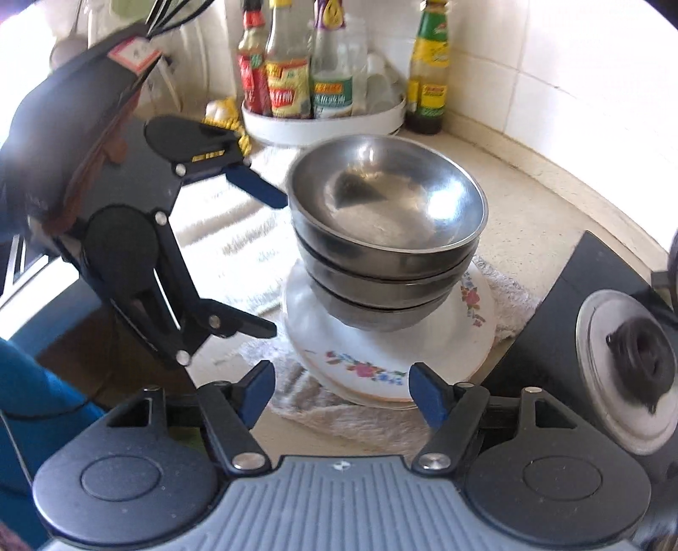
Depth of the spot at (573, 423) from the viewer?
A: 6.1 centimeters
B: 11.5 centimeters
C: 21.9 centimeters
=> A: 6.1 centimeters
depth of the spot at (482, 257)
A: 31.5 centimeters
B: 46.3 centimeters
=> A: 31.5 centimeters
Tell me the distance between the spot at (159, 135) and the spot at (343, 385).
A: 19.3 centimeters
B: 13.1 centimeters
=> A: 19.3 centimeters
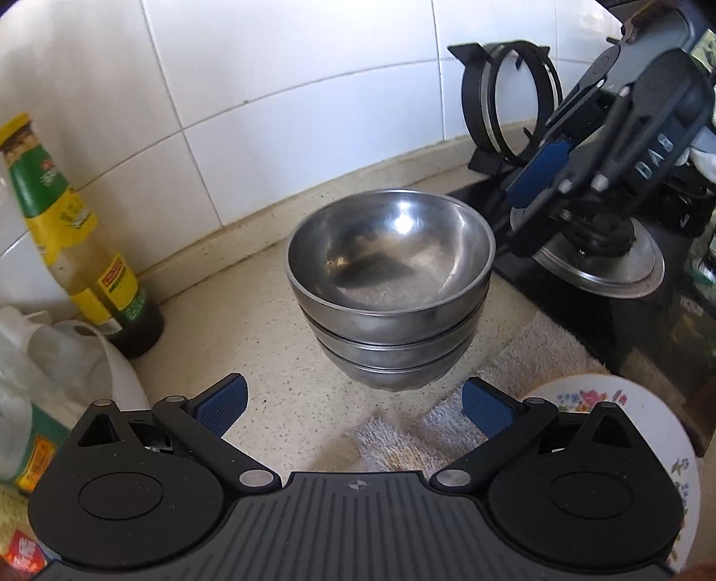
Depth of the spot at (394, 149) from the viewer?
A: 38.0 centimeters
B: 58.5 centimeters
=> A: 38.0 centimeters
depth of the spot at (561, 330)
A: 4.5 centimeters
B: 7.6 centimeters
C: 21.9 centimeters
D: 12.9 centimeters
=> C: 21.9 centimeters
Tell me the distance between the spot at (394, 149) and the spot at (380, 398).
A: 76.1 centimeters
B: 48.0 centimeters
C: 30.2 centimeters
=> C: 30.2 centimeters
